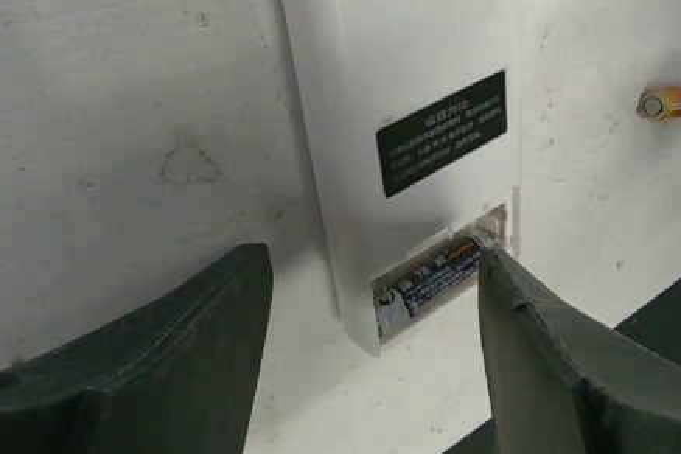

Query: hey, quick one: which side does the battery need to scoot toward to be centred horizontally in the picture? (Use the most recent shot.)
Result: left
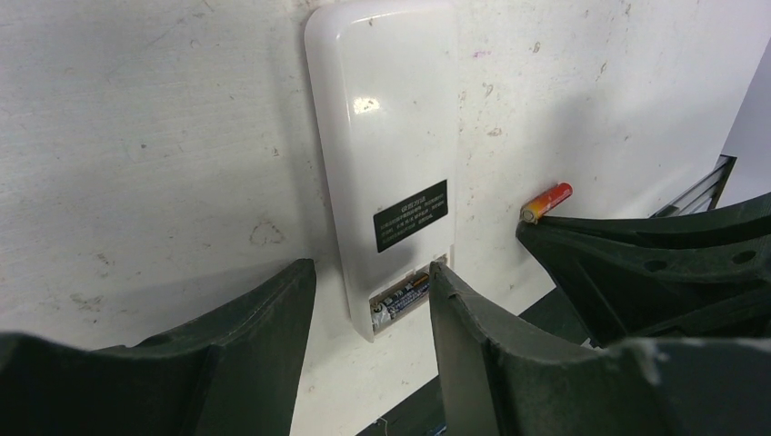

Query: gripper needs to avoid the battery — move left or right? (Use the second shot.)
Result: left
